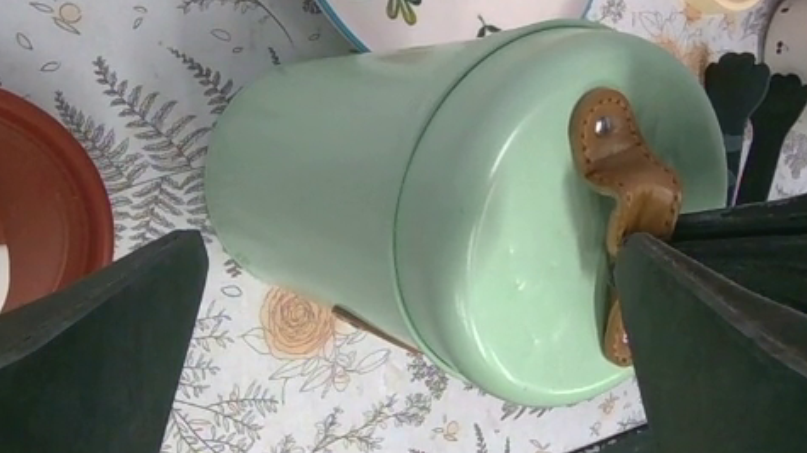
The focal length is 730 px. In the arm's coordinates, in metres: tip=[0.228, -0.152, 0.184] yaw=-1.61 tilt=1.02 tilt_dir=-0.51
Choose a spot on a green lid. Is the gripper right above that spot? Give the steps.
Green lid: at (500, 257)
Spot straight below the gripper: (153, 192)
Error right in the image ≈ 0.032 m
Error up in the image ≈ -0.008 m
Image right, in the arm's axes = (cos(yaw), sin(yaw)) = (cos(-1.61), sin(-1.61)) = (-0.039, -0.999)
Image up, in the arm's axes = (-sin(yaw), cos(yaw)) = (0.999, -0.039)
Move = error right * image right + error up * image up = 0.032 * (-0.039, -0.999) + (-0.008) * (0.999, -0.039) = (-0.009, -0.032) m
New position = tip + move = (0.228, -0.152) + (-0.009, -0.032) = (0.219, -0.184) m
Length of the move = sqrt((-0.009)^2 + (-0.032)^2) = 0.033 m
Lined up (within 0.02 m)? 0.033 >= 0.02, so no
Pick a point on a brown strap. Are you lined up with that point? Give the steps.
Brown strap: at (615, 160)
Spot straight below the gripper: (153, 192)
Error right in the image ≈ 0.059 m
Error up in the image ≈ 0.015 m
Image right, in the arm's axes = (cos(yaw), sin(yaw)) = (cos(-1.61), sin(-1.61)) = (-0.039, -0.999)
Image up, in the arm's axes = (-sin(yaw), cos(yaw)) = (0.999, -0.039)
Move = error right * image right + error up * image up = 0.059 * (-0.039, -0.999) + 0.015 * (0.999, -0.039) = (0.013, -0.060) m
New position = tip + move = (0.228, -0.152) + (0.013, -0.060) = (0.241, -0.212) m
Length of the move = sqrt(0.013^2 + (-0.060)^2) = 0.061 m
Lined up (within 0.02 m)? 0.061 >= 0.02, so no
